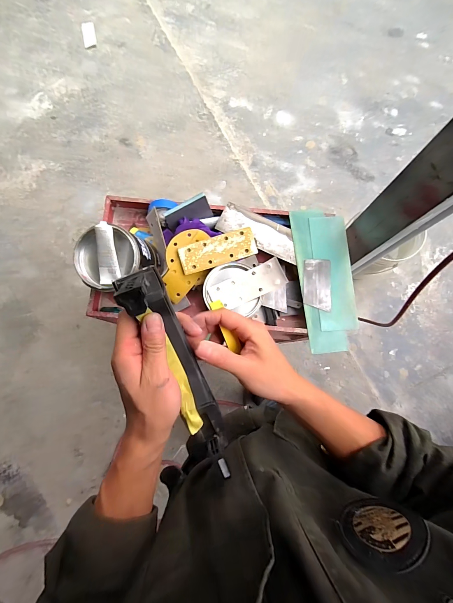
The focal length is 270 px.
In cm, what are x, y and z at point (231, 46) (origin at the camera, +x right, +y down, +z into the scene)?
(3.5, -167.0, 179.6)

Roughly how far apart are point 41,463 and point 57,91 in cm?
213.2

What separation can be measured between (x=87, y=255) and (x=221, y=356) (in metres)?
0.52

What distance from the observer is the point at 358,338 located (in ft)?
4.74

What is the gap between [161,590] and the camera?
0.699ft

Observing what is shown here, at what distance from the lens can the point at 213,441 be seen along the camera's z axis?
0.875ft

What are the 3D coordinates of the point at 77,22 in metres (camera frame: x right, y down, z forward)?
(-0.956, -1.788, 1.765)

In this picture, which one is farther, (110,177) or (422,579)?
(110,177)

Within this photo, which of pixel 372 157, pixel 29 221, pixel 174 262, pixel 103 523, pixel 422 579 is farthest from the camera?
pixel 372 157

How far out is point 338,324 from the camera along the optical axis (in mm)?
693

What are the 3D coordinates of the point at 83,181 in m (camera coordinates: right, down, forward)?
(-0.830, -0.695, 1.581)

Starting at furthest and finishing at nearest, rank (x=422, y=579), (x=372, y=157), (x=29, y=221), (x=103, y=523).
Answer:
(x=372, y=157) → (x=29, y=221) → (x=103, y=523) → (x=422, y=579)

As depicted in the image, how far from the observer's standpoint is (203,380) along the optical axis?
10.52 inches

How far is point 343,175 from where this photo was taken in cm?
160.8

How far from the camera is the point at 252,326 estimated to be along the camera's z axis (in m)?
0.29

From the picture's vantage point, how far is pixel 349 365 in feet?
4.59

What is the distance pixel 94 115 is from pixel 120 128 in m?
0.17

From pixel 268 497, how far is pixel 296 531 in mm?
44

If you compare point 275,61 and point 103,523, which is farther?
point 275,61

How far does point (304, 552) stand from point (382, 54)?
264.4 centimetres

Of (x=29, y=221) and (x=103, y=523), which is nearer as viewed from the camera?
(x=103, y=523)

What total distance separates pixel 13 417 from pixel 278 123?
7.323ft

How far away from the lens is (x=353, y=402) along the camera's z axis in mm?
1368
